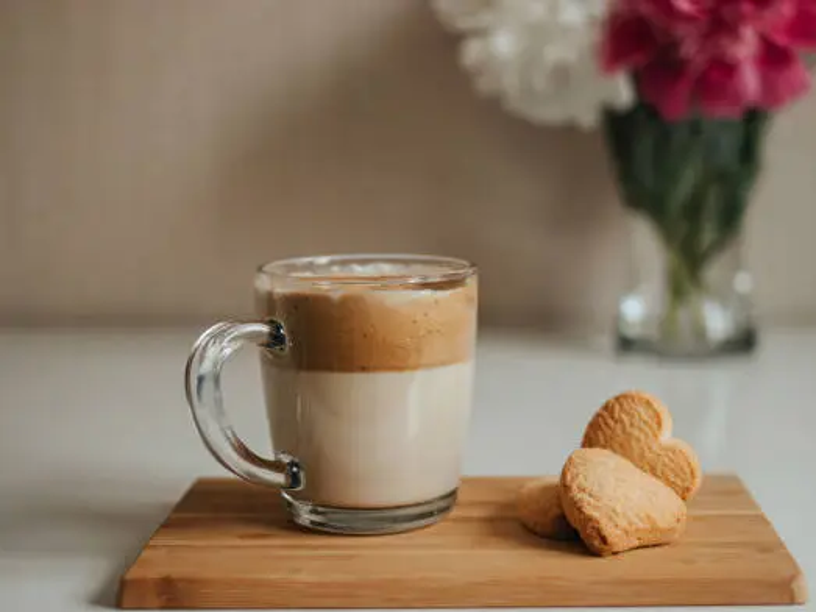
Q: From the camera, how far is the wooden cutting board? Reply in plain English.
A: I'd say 70.1 cm.
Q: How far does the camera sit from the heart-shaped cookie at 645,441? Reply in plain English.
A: Approximately 76.1 cm.
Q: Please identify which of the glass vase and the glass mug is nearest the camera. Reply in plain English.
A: The glass mug is closer to the camera.
